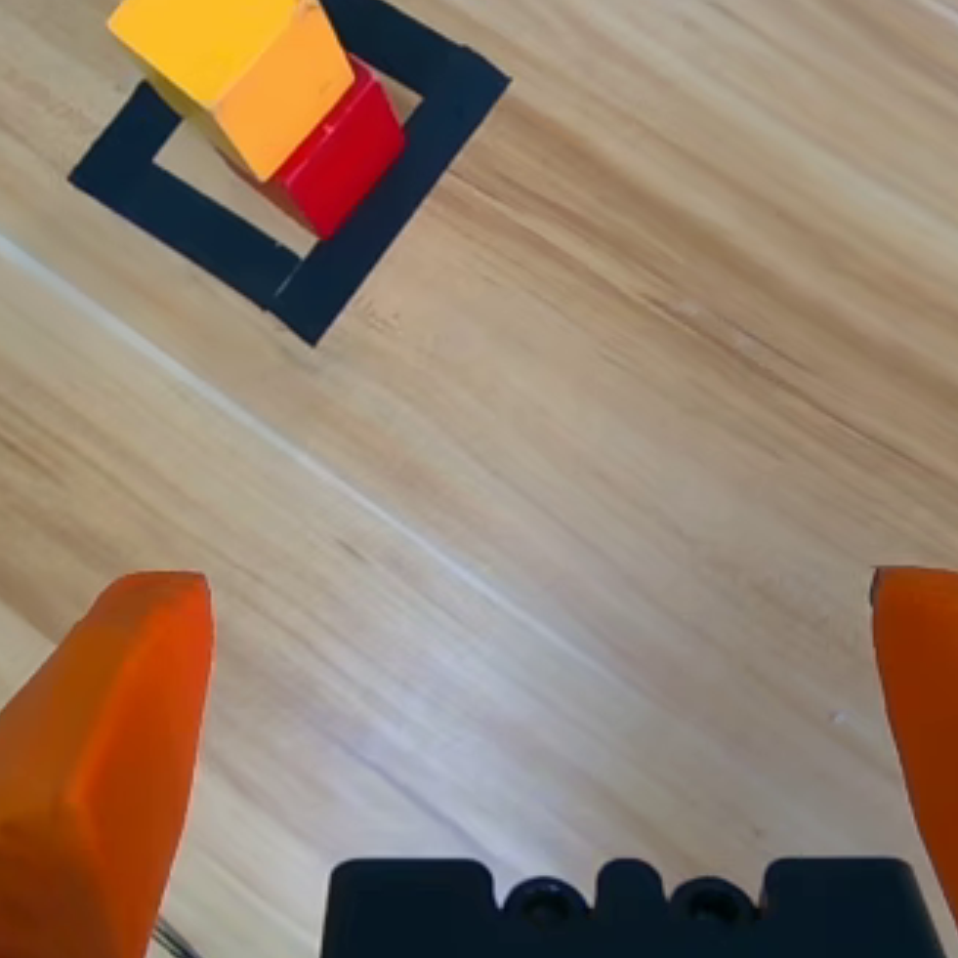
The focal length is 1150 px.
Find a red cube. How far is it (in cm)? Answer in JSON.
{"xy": [353, 147], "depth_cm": 32.7}
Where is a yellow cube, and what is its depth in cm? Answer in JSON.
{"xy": [235, 39], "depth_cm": 27.4}
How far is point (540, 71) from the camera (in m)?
0.35
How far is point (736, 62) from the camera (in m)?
0.34
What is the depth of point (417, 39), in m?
0.36
